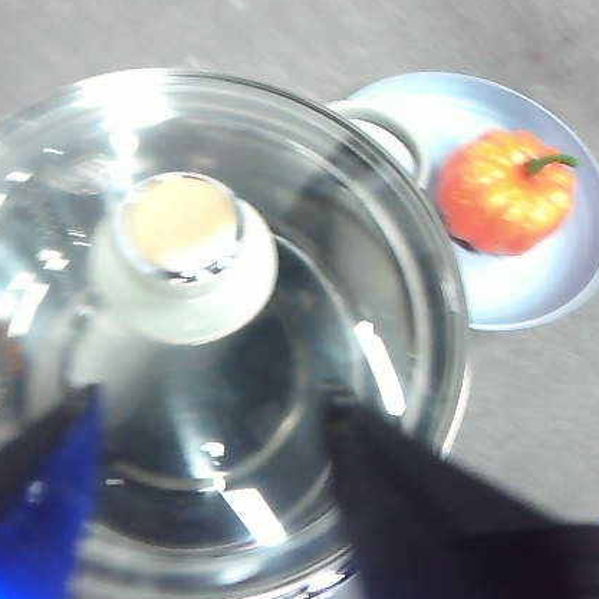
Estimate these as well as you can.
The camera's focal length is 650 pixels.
In terms of distance to the camera, which is greater: the lid at (188, 242) or the orange pumpkin?
the orange pumpkin

For my lab report, what is the width of the orange pumpkin in inches?
3.1 in

